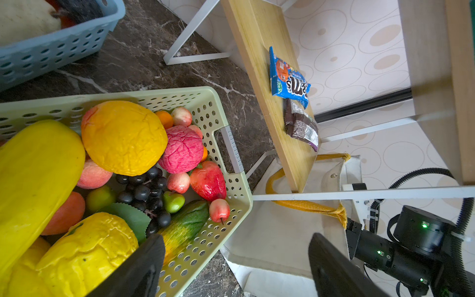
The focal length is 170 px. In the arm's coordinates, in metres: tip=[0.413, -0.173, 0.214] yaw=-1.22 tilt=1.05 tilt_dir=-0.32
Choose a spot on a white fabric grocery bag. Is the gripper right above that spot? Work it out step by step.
White fabric grocery bag: at (264, 251)
Where the gripper would land: (135, 222)
Error right in the image ≈ 0.200 m
Error up in the image ≈ -0.057 m
Image right, in the arm's axes = (cos(yaw), sin(yaw)) = (cos(-1.22), sin(-1.22)) = (0.344, -0.939)
Image up, in the arm's axes = (-sin(yaw), cos(yaw)) = (0.939, 0.344)
Move = error right × image right + error up × image up = 0.200 × (0.344, -0.939) + (-0.057) × (0.939, 0.344) = (0.015, -0.207) m
Goal = tip + move = (0.413, -0.173) + (0.015, -0.207) = (0.428, -0.380) m
Length of the move = √(0.015² + (-0.207)²) = 0.208 m
Lined up (within 0.02 m)? 0.208 ≥ 0.02, so no
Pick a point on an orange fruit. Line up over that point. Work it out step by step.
Orange fruit: at (122, 131)
Where the gripper would land: (135, 222)
Error right in the image ≈ -0.042 m
Error up in the image ≈ 0.078 m
Image right, in the arm's axes = (cos(yaw), sin(yaw)) = (cos(-1.22), sin(-1.22)) = (0.344, -0.939)
Image up, in the arm's axes = (-sin(yaw), cos(yaw)) = (0.939, 0.344)
Move = error right × image right + error up × image up = -0.042 × (0.344, -0.939) + 0.078 × (0.939, 0.344) = (0.059, 0.066) m
Goal = tip + move = (0.413, -0.173) + (0.059, 0.066) = (0.472, -0.107) m
Length of the move = √(0.059² + 0.066²) = 0.089 m
Lined up already (within 0.02 m)? 0.089 ≥ 0.02, so no
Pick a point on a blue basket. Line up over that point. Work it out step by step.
Blue basket: at (38, 55)
Where the gripper would land: (135, 222)
Error right in the image ≈ -0.107 m
Error up in the image ≈ 0.145 m
Image right, in the arm's axes = (cos(yaw), sin(yaw)) = (cos(-1.22), sin(-1.22)) = (0.344, -0.939)
Image up, in the arm's axes = (-sin(yaw), cos(yaw)) = (0.939, 0.344)
Move = error right × image right + error up × image up = -0.107 × (0.344, -0.939) + 0.145 × (0.939, 0.344) = (0.099, 0.150) m
Goal = tip + move = (0.413, -0.173) + (0.099, 0.150) = (0.512, -0.023) m
Length of the move = √(0.099² + 0.150²) = 0.180 m
Lined up already (within 0.02 m)? 0.180 ≥ 0.02, so no
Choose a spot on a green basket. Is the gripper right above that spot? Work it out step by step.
Green basket: at (66, 108)
Where the gripper would land: (135, 222)
Error right in the image ≈ -0.080 m
Error up in the image ≈ 0.096 m
Image right, in the arm's axes = (cos(yaw), sin(yaw)) = (cos(-1.22), sin(-1.22)) = (0.344, -0.939)
Image up, in the arm's axes = (-sin(yaw), cos(yaw)) = (0.939, 0.344)
Move = error right × image right + error up × image up = -0.080 × (0.344, -0.939) + 0.096 × (0.939, 0.344) = (0.063, 0.108) m
Goal = tip + move = (0.413, -0.173) + (0.063, 0.108) = (0.476, -0.065) m
Length of the move = √(0.063² + 0.108²) = 0.125 m
Lined up (within 0.02 m)? 0.125 ≥ 0.02, so no
